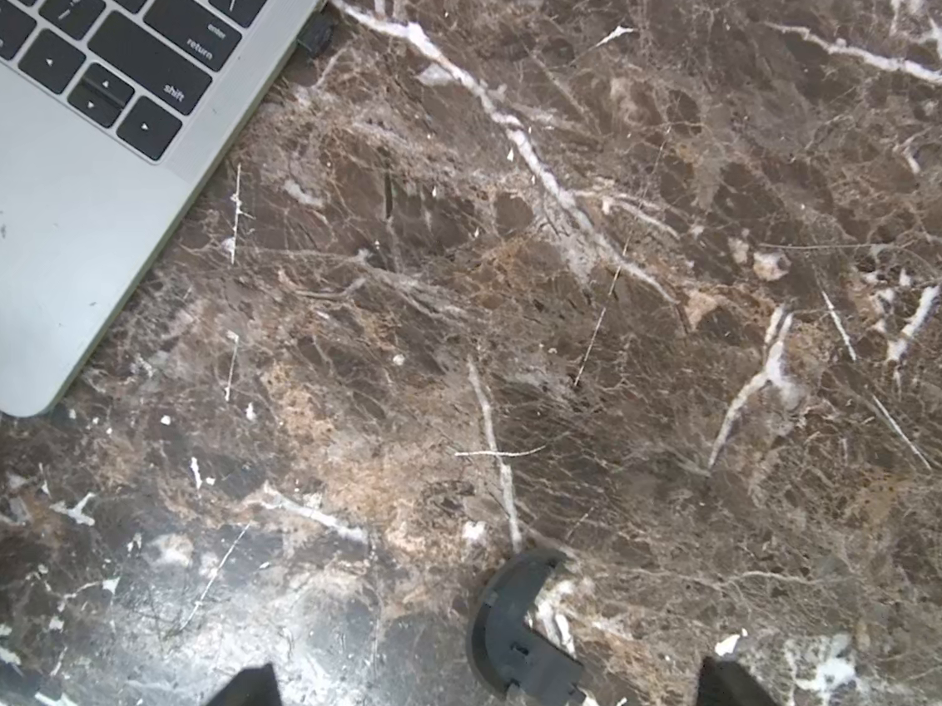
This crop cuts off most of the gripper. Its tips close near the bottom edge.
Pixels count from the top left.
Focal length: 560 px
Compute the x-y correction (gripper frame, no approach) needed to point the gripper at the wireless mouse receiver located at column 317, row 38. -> left 6.5 centimeters and up 10.0 centimeters
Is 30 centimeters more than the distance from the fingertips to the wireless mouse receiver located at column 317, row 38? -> yes
